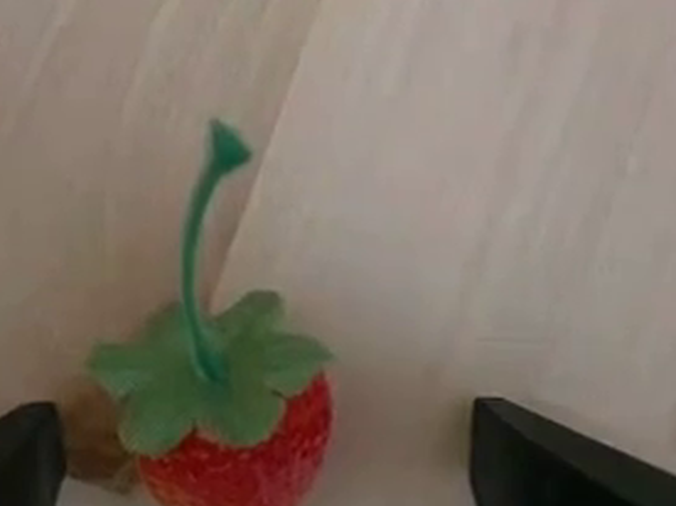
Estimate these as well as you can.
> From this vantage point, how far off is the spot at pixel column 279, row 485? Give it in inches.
Roughly 3.6 in.
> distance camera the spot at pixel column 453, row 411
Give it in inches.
Roughly 4.3 in.
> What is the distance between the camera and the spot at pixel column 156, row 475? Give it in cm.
Roughly 8.8 cm.
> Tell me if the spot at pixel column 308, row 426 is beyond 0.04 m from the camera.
Yes.
